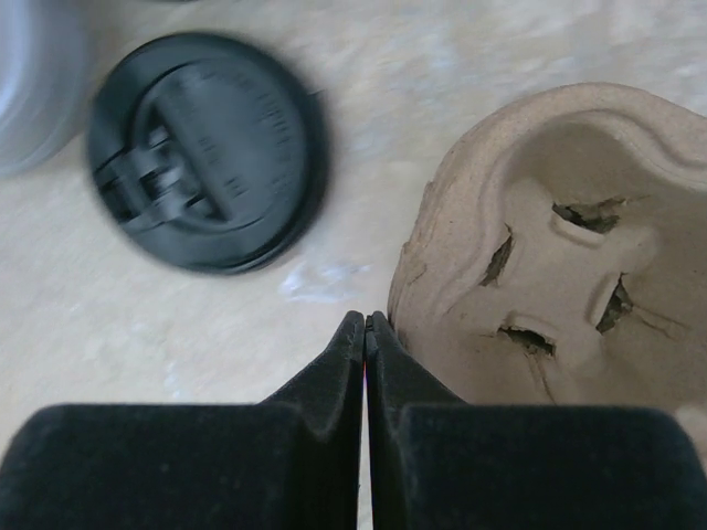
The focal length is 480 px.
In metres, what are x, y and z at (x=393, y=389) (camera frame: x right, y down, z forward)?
(0.007, 0.022, 0.086)

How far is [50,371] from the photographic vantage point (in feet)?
0.703

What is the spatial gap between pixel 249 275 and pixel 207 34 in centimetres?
9.2

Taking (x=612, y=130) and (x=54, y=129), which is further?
(x=54, y=129)

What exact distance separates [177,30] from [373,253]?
115mm

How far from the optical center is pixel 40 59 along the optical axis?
16.1 cm

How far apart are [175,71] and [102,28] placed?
0.148 ft

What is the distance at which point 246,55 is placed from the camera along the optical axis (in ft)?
0.555

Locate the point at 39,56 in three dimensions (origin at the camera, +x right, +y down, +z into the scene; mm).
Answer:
(-103, -68, 161)

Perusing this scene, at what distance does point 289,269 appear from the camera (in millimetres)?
203

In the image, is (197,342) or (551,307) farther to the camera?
(197,342)

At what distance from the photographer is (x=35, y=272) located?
206 mm

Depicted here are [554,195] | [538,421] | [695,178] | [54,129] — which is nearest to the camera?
[538,421]

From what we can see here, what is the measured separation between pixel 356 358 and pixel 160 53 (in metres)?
0.132

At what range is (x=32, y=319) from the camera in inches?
8.27

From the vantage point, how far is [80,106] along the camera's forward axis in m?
0.190

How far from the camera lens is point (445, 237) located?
12.7cm

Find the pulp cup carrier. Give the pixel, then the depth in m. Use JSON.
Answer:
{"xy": [599, 255], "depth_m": 0.160}
